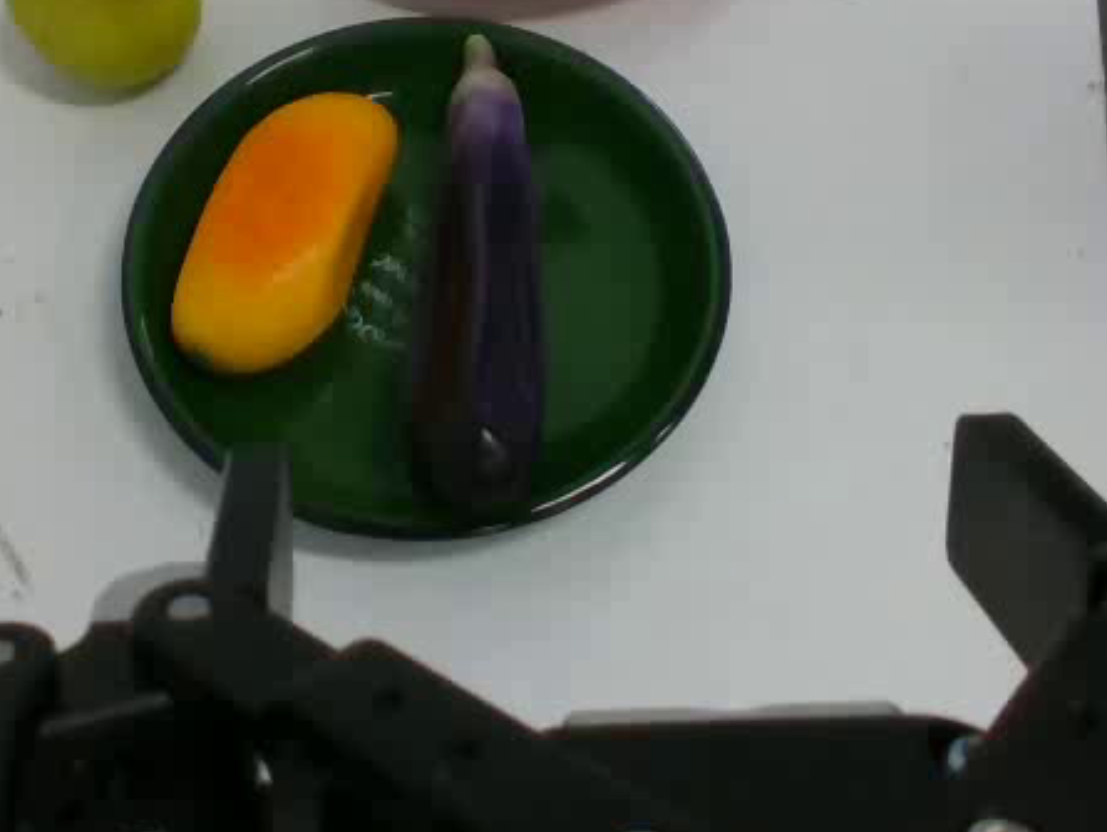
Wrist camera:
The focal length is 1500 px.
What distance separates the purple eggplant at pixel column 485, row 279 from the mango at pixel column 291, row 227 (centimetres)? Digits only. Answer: 7.2
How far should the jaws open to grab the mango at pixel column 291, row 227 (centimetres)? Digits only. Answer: 5.9
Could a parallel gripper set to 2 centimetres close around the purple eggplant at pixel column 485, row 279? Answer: no
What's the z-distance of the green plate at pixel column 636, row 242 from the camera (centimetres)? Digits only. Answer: 57.5
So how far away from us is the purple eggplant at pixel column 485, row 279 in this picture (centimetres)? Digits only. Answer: 52.5
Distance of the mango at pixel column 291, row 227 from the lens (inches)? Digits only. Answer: 21.1
